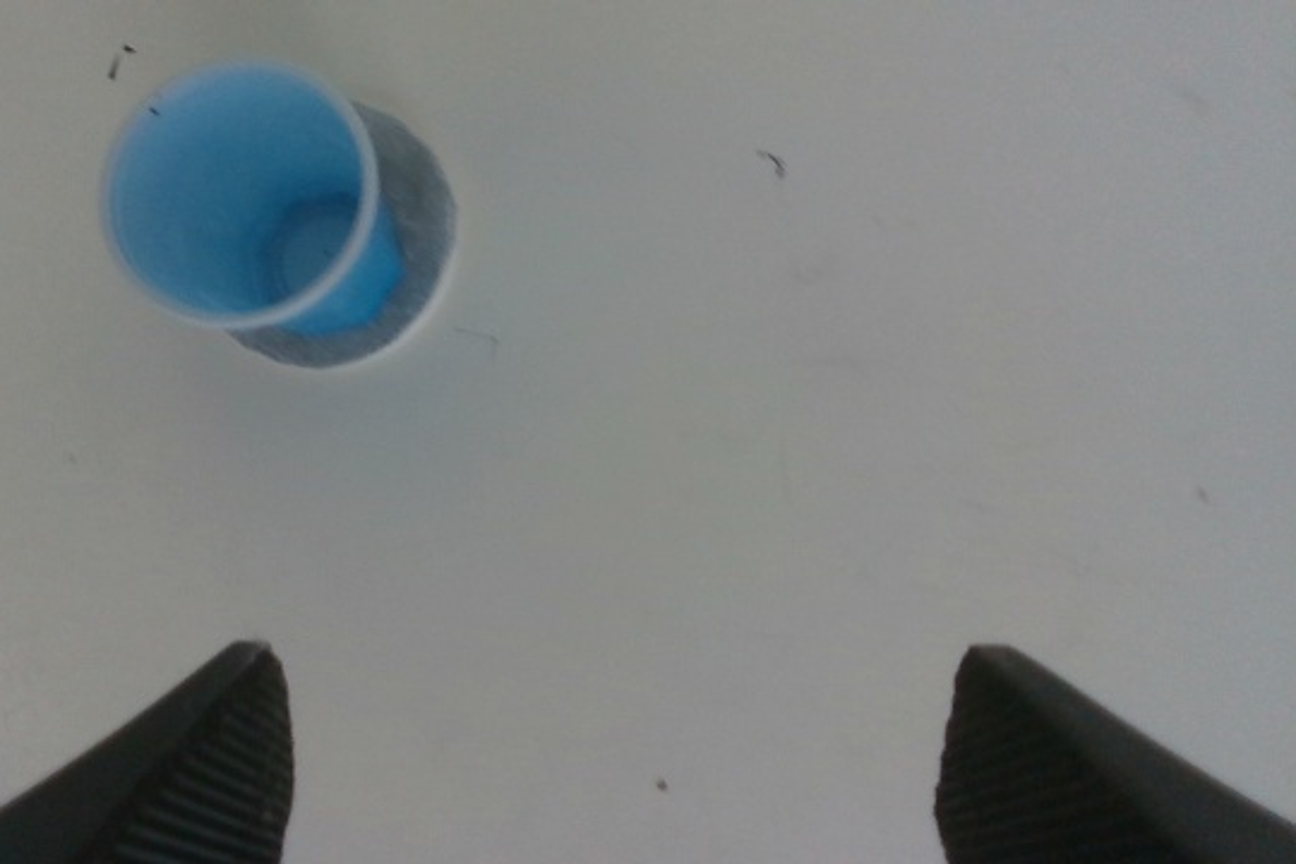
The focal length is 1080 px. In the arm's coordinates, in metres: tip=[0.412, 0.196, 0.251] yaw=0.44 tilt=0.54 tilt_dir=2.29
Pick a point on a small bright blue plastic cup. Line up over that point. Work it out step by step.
Small bright blue plastic cup: pixel (248, 212)
Spot straight below the gripper: (699, 650)
Error right in the picture ≈ -0.135 m
Error up in the picture ≈ 0.132 m
Picture right, in the arm's axes = (cos(yaw), sin(yaw)) = (cos(0.44), sin(0.44)) = (0.905, 0.426)
Picture up, in the arm's axes = (-sin(yaw), cos(yaw)) = (-0.426, 0.905)
Move = error right * picture right + error up * picture up = -0.135 * (0.905, 0.426) + 0.132 * (-0.426, 0.905) = (-0.178, 0.062) m
Goal = tip + move = (0.412, 0.196) + (-0.178, 0.062) = (0.234, 0.258) m
Length of the move = sqrt((-0.178)^2 + 0.062^2) = 0.188 m
Already lined up (within 0.02 m)? 0.188 >= 0.02, so no
